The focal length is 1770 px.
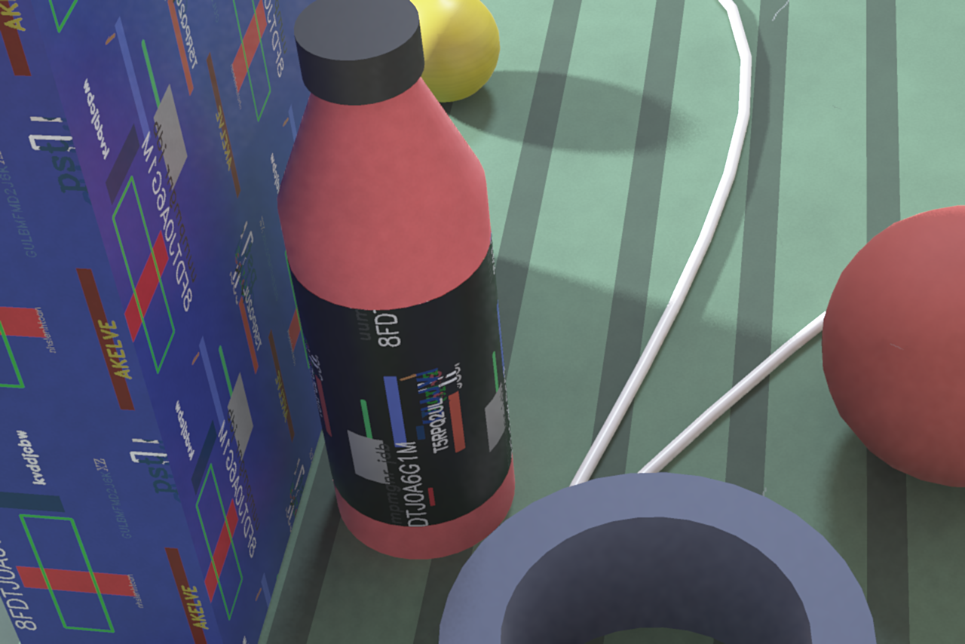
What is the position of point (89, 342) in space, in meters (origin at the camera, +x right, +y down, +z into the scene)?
(-0.087, 0.005, 0.391)

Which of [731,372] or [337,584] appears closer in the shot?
[337,584]

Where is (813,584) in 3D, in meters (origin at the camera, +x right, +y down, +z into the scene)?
(0.083, 0.065, 0.440)

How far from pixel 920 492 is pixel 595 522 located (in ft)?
0.383

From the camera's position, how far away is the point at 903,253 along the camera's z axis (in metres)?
0.490

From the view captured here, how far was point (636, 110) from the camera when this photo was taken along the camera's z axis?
0.663m

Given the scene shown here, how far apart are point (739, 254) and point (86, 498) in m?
0.259

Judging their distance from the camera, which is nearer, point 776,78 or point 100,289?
point 100,289

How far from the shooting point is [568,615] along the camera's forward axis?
478mm

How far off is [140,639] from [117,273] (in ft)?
0.440

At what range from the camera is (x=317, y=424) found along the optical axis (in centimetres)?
55.0

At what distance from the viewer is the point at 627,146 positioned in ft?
2.124

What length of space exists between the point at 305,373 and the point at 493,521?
0.072m

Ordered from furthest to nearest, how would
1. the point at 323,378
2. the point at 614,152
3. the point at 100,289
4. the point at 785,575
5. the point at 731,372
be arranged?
the point at 614,152, the point at 731,372, the point at 323,378, the point at 785,575, the point at 100,289

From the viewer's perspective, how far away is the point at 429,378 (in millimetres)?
466

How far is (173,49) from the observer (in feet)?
1.323

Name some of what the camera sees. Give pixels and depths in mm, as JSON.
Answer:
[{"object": "ball", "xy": [457, 47], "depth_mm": 645}]

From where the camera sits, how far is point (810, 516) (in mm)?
517
